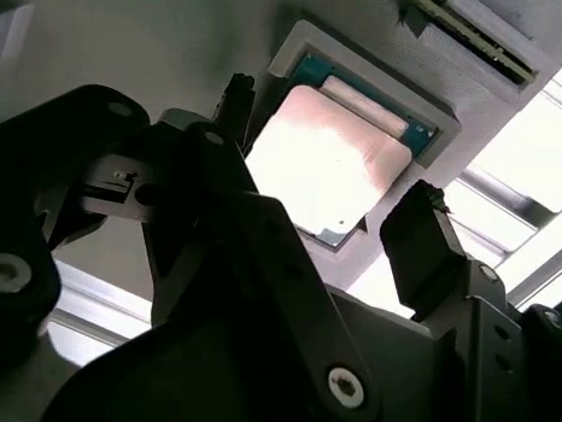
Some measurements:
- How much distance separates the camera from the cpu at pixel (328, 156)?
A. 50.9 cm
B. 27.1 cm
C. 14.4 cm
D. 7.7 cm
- C
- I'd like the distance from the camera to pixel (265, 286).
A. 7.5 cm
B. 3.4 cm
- A
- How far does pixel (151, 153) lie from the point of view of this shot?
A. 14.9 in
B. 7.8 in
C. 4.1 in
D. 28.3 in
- C
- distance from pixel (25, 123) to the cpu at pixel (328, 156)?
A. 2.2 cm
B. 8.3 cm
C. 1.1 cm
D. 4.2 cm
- B
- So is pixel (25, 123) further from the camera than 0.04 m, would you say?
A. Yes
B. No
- A
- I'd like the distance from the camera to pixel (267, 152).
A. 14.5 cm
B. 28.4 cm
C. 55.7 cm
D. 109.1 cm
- A
